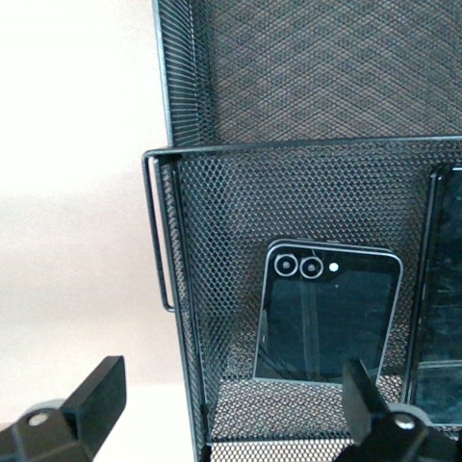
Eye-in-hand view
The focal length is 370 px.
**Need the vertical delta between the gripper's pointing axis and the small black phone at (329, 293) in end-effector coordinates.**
2.1 cm up

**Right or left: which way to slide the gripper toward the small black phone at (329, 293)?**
right

